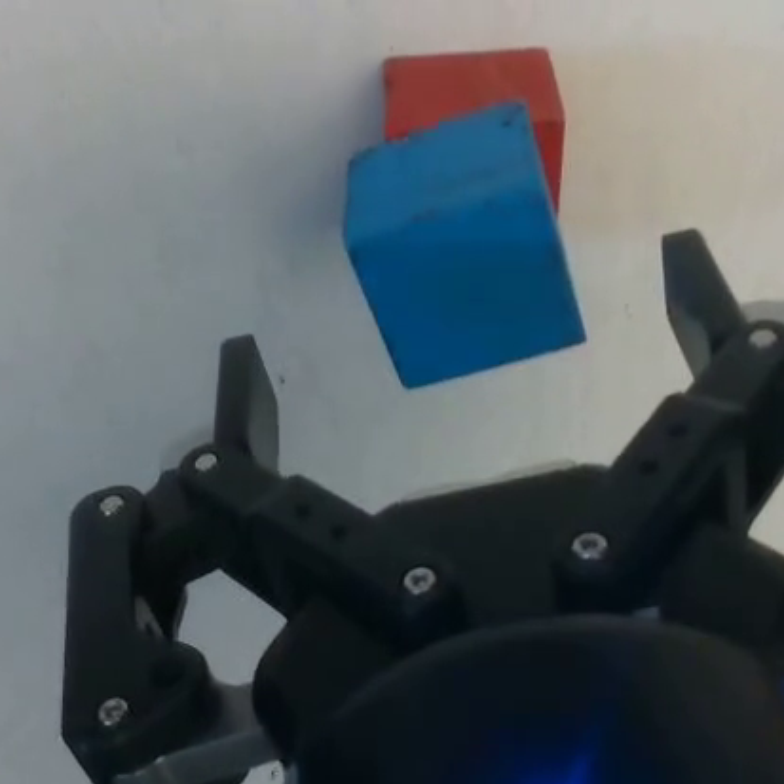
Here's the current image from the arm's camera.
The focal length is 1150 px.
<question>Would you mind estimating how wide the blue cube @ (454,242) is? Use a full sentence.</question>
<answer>From the image, the width of the blue cube @ (454,242) is estimated at 4.9 cm.</answer>
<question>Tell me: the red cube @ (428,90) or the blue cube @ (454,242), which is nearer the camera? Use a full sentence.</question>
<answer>Of the red cube @ (428,90) and the blue cube @ (454,242), the lower depth value goes to the blue cube.</answer>
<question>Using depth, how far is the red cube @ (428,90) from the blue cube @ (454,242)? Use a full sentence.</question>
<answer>The real-world distance between the red cube @ (428,90) and the blue cube @ (454,242) is approximately 7.4 cm.</answer>
